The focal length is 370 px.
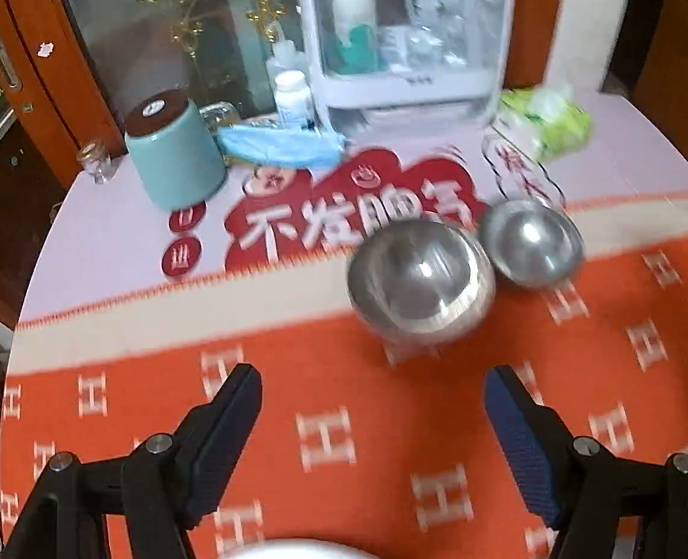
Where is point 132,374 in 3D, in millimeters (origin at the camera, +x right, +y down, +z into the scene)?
(-222, 99, 334)

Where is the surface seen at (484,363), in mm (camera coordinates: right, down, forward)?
(125, 76, 310)

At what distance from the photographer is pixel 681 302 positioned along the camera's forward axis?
30.7cm

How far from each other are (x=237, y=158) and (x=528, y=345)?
429mm

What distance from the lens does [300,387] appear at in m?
0.317

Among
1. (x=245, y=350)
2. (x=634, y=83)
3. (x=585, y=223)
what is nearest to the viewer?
(x=245, y=350)

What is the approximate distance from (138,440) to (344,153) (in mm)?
423

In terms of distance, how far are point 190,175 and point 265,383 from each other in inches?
10.61

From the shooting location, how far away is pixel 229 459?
8.6 cm

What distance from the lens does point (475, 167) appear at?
1.464ft

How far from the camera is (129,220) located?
1.508 ft

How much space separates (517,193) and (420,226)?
187 mm

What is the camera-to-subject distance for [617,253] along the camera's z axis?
1.161ft

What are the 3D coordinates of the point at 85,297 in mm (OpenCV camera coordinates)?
(-335, 25, 395)

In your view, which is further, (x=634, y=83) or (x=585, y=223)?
(x=634, y=83)

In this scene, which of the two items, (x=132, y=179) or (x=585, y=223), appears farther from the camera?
(x=132, y=179)

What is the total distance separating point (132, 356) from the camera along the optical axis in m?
0.346

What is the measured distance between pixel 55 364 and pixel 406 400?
0.414 m

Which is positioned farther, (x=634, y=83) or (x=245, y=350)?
(x=634, y=83)

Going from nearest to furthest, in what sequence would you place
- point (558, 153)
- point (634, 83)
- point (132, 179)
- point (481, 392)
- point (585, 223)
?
point (481, 392), point (585, 223), point (558, 153), point (132, 179), point (634, 83)

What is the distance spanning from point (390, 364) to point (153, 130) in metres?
0.356

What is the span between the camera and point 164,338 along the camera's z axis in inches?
13.95

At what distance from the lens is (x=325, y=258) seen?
38.8 centimetres
